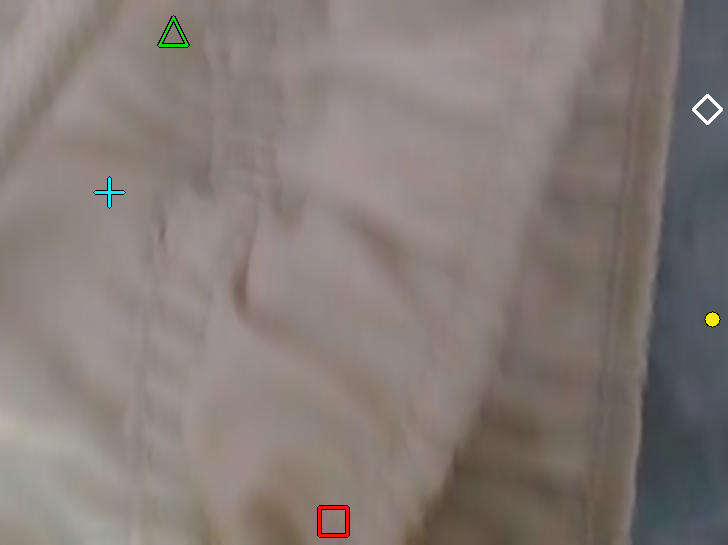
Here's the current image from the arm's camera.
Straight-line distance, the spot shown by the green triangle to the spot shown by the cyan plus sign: 23mm.
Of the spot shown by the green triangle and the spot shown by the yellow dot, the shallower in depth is the spot shown by the green triangle.
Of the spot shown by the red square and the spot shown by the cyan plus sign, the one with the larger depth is the spot shown by the cyan plus sign.
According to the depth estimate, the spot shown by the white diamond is 155mm from the camera.
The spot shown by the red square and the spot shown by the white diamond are 98mm apart.
